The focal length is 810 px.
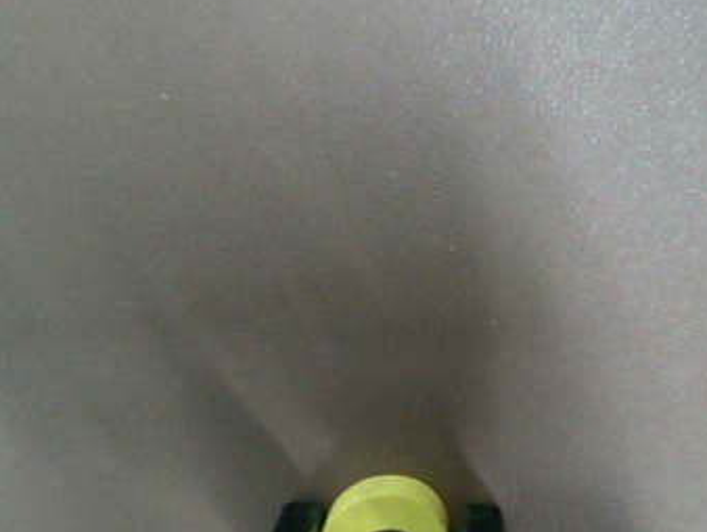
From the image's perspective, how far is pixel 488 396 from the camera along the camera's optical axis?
5.96 inches

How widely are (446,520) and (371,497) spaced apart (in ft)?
0.05

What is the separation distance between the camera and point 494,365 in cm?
15.0

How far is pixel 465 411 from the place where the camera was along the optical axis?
0.500 ft

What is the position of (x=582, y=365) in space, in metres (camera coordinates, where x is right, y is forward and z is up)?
(0.043, 0.148, -0.019)

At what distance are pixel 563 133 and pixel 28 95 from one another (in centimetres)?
9.6

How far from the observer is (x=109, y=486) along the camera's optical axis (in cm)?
16.2

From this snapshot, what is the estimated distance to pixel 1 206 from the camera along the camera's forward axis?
15.5 centimetres

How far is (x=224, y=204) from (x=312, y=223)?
1.6cm

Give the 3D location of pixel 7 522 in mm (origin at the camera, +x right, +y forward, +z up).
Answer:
(-67, 166, -50)

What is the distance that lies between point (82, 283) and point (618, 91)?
10.4 centimetres

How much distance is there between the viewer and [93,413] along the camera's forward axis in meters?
0.16

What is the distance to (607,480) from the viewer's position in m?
0.15

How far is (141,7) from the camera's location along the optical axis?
14.6 cm

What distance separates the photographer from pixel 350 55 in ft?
0.47

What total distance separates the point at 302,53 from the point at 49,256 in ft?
0.20

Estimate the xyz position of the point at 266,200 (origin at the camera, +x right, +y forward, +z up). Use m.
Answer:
(-0.015, 0.150, 0.012)
